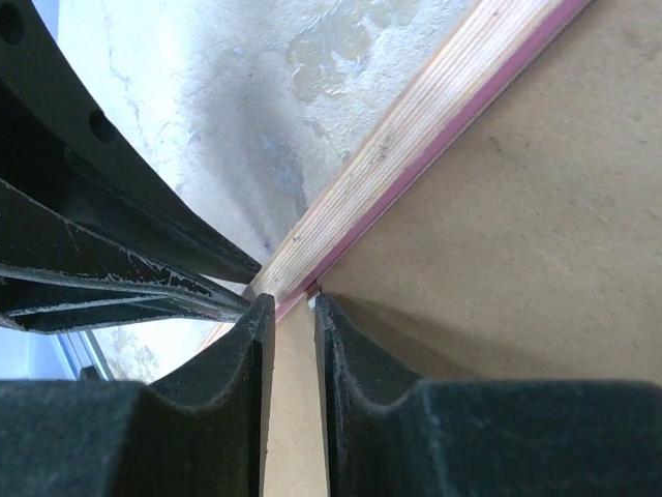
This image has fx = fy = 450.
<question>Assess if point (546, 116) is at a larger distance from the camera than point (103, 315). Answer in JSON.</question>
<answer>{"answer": false}</answer>
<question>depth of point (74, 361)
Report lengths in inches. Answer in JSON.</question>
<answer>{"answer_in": 16.3}</answer>
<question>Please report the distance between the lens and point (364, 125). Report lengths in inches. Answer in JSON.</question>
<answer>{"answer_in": 5.7}</answer>
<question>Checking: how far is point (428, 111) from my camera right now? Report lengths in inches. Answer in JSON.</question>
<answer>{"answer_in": 4.2}</answer>
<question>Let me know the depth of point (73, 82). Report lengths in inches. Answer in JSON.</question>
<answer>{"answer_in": 4.2}</answer>
